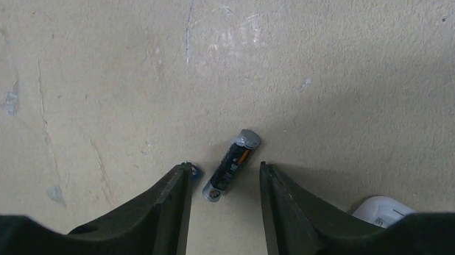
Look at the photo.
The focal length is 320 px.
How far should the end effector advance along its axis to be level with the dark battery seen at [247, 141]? 0.007 m or so.
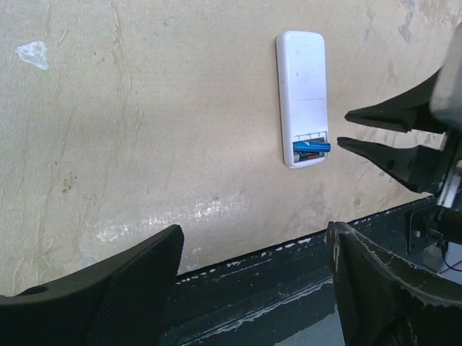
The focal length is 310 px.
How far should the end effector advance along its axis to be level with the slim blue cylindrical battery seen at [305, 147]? 0.154 m or so.
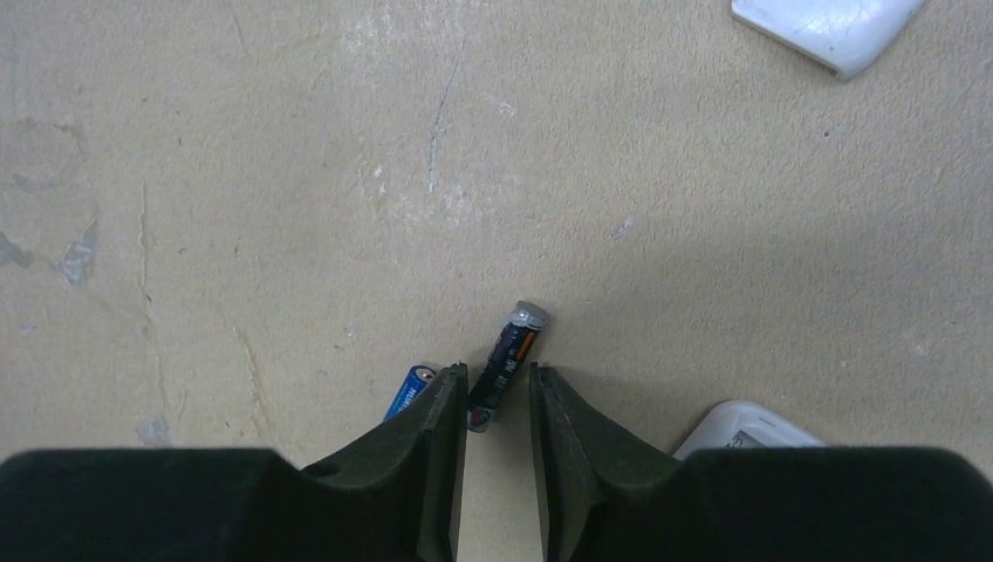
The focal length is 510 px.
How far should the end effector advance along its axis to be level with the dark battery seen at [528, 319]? 0.009 m or so.
